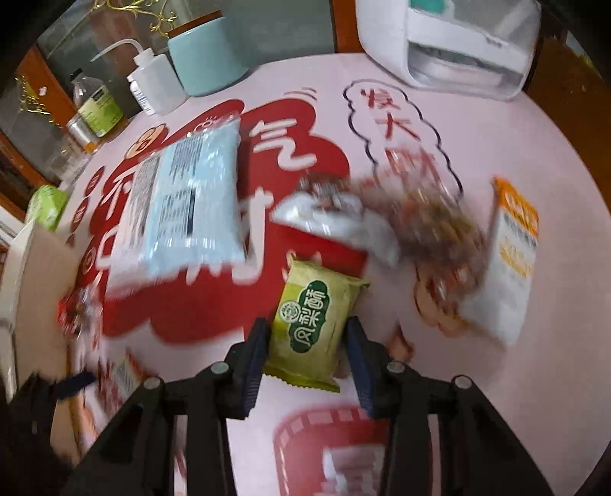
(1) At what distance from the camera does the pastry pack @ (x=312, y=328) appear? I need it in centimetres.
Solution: 11.3
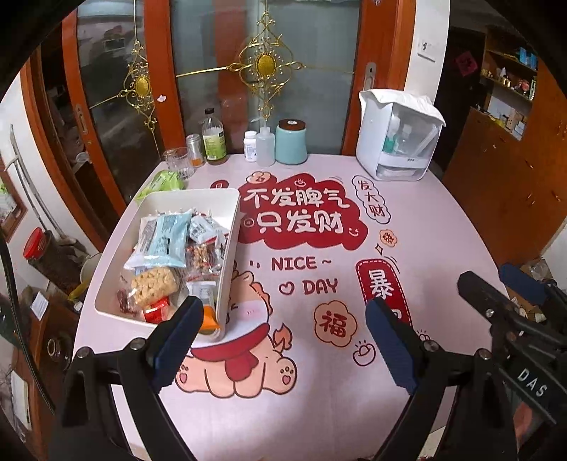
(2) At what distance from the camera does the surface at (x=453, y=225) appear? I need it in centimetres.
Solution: 54.3
